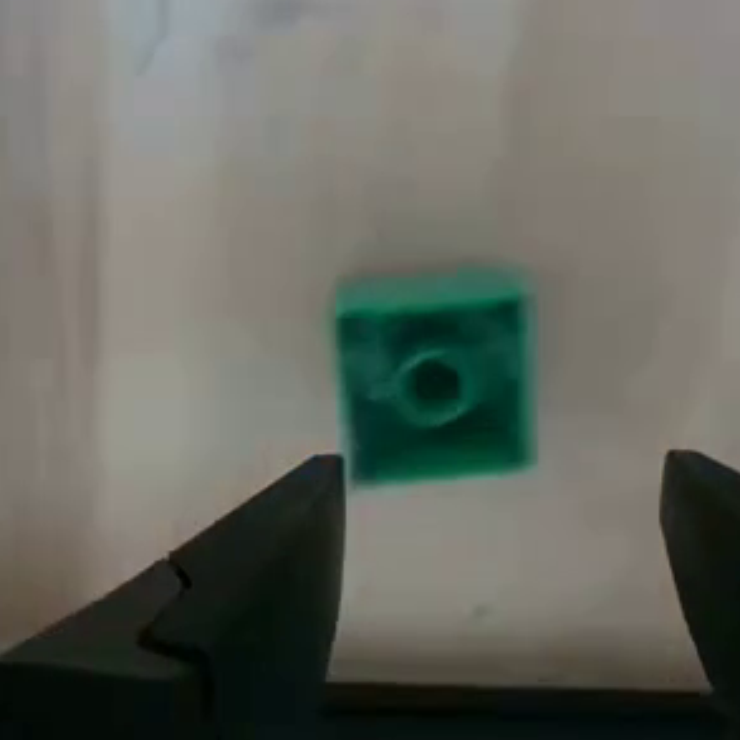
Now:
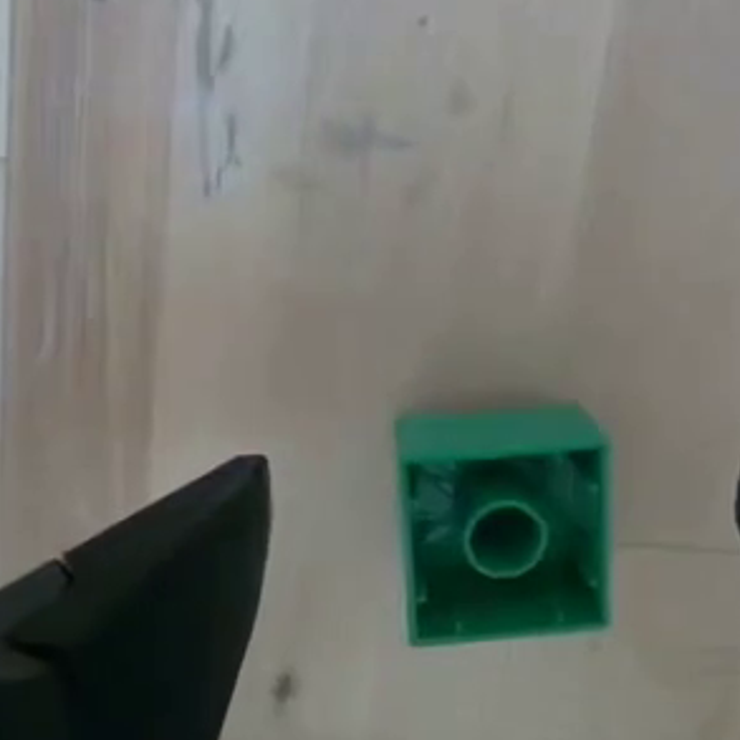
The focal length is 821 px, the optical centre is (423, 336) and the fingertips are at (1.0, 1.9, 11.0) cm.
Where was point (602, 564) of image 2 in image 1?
[522, 410]
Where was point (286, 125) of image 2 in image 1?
out of view
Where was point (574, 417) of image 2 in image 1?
[493, 275]
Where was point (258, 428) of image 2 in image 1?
[209, 298]
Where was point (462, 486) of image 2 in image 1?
[396, 342]
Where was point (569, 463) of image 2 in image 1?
[490, 317]
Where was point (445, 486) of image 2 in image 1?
[380, 343]
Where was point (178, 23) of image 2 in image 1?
out of view
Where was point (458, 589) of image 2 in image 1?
[390, 439]
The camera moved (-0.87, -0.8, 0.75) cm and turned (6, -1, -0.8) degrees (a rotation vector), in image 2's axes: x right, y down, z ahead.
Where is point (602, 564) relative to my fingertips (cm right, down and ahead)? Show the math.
In image 1: (522, 410)
Lens distortion: small
Corrected for the turn = (522, 410) rotated by (-6, 1, 0.8) degrees = (537, 500)
Shift in x = 537 - 602 = -65 px
Pixels from centre = 537 - 423 = 114 px
Depth = (focal length × move right - pixels from centre × move ahead) / shift = (821 × (-0.87) - 114 × 0.75) / (-65) = (-714.27 - 85.5) / (-65) = -799.77 / (-65) = 12.3 cm
Right of the camera = (x - centre x) × depth / focal length = (602 - 423) × 12.3 / 821 = 2.7 cm
Down from the camera = (y - centre y) × depth / focal length = (564 - 336) × 12.3 / 821 = 3.4 cm
From the fingertips = (right, down, depth) - fingertips = (2.7, 3.4, 12.3) - (1.0, 1.9, 11.0) = (1.7, 1.5, 1.3) cm
Between the fingers? no
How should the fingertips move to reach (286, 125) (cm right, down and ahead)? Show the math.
In image 1: out of view, so can't triangulate
Depth ≈ 12.7 cm
Right of the camera = (x - centre x) × depth / focal length = (286 - 423) × 12.7 / 821 = -2.1 cm
Down from the camera = (y - centre y) × depth / focal length = (125 - 336) × 12.7 / 821 = -3.3 cm
From the fingertips = (right, down, depth) - fingertips = (-2.1, -3.3, 12.7) - (1.0, 1.9, 11.0) = (-3.1, -5.2, 1.7) cm
Between the fingers? no
